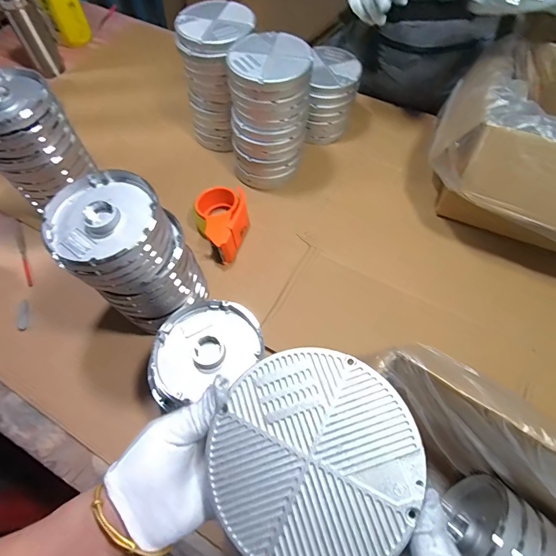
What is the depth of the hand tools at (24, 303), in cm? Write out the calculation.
Edge pixels: (20, 224), (20, 331)
True size ≈ 19.1 cm
Apparent size = 331 − 224 = 107 px
Focal length ≈ 380 px
Depth = focal length × true size / apparent size = 380 × 19.1 / 107 = 67.8 cm
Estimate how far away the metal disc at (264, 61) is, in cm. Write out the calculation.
Edge pixels: (226, 58), (312, 58)
True size ≈ 13.9 cm
Apparent size = 312 − 226 = 86 px
Depth = focal length × true size / apparent size = 380 × 13.9 / 86 = 61.4 cm
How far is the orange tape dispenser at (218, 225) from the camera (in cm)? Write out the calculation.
Edge pixels: (222, 187), (222, 264)
True size ≈ 14.2 cm
Apparent size = 264 − 187 = 77 px
Depth = focal length × true size / apparent size = 380 × 14.2 / 77 = 70.1 cm
